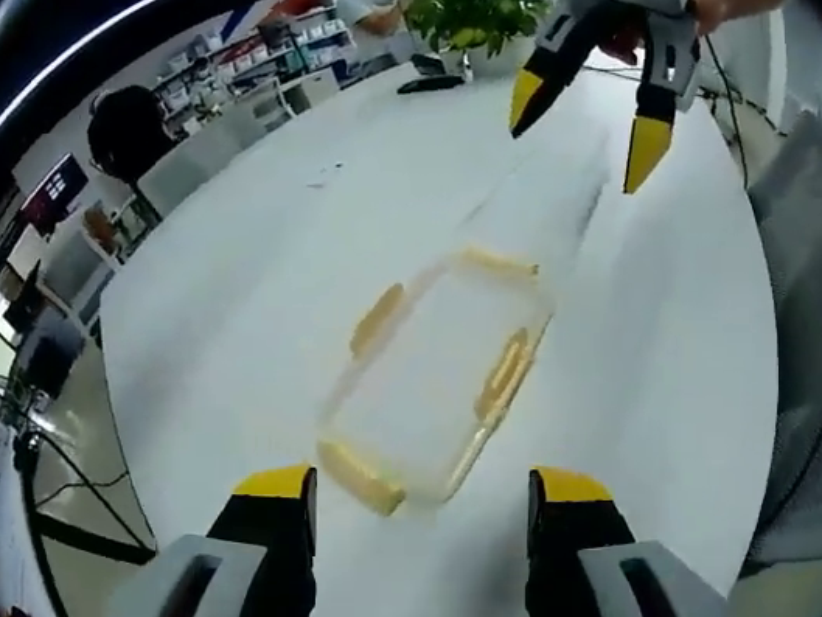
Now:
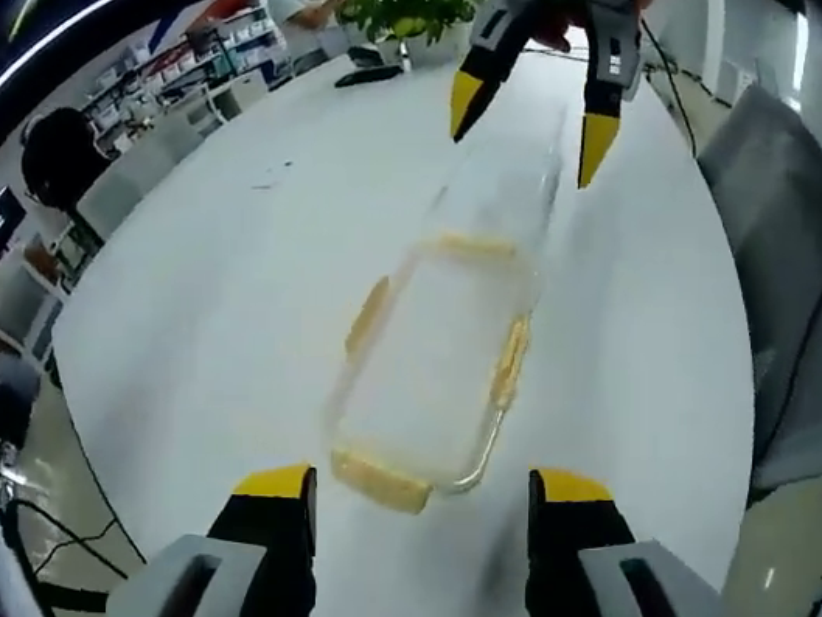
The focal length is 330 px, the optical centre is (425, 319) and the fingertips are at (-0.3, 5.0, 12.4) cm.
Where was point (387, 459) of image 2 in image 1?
[370, 459]
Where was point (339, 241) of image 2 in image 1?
[371, 245]
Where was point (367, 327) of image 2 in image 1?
[375, 331]
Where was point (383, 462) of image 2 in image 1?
[365, 462]
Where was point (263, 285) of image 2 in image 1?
[295, 280]
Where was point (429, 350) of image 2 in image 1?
[431, 359]
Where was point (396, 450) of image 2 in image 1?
[382, 452]
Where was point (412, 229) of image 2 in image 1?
[444, 239]
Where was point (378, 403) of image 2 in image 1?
[373, 405]
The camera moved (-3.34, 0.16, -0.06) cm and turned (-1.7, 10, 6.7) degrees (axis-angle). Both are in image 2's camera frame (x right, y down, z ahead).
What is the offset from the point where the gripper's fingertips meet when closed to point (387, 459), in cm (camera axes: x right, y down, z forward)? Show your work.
In image 1: (370, 459)
Lens distortion: small
With the camera's turn undone = (370, 459) rotated by (1.7, -10, -6.7) degrees = (327, 462)
Shift in x = 327 − 387 = -60 px
Pixels from centre = 327 − 425 = -98 px
Depth = (focal length × move right − pixels from centre × move ahead) ÷ shift = (330 × (-3.34) − (-98) × (-0.06)) ÷ (-60) = (-1102.2 − 5.88) ÷ (-60) = -1108.08 ÷ (-60) = 18.5 cm
Right of the camera ≈ -2.3 cm
Down from the camera ≈ 8.4 cm
From the fingertips = (right, down, depth) − fingertips = (-2.3, 8.4, 18.5) − (-0.3, 5.0, 12.4) = (-2.0, 3.4, 6.1) cm
Would the fingertips close on that exact spot? no
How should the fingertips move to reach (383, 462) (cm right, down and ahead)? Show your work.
In image 1: (365, 462)
Lens distortion: small
With the camera's turn undone = (365, 462) rotated by (1.7, -10, -6.7) degrees = (322, 466)
Shift in x = 322 − 383 = -61 px
Pixels from centre = 322 − 425 = -103 px
Depth = (focal length × move right − pixels from centre × move ahead) ÷ shift = (330 × (-3.34) − (-103) × (-0.06)) ÷ (-61) = (-1102.2 − 6.18) ÷ (-61) = -1108.38 ÷ (-61) = 18.2 cm
Right of the camera ≈ -2.5 cm
Down from the camera ≈ 8.5 cm
From the fingertips = (right, down, depth) − fingertips = (-2.5, 8.5, 18.2) − (-0.3, 5.0, 12.4) = (-2.2, 3.5, 5.8) cm
Would the fingertips close on that exact spot? no
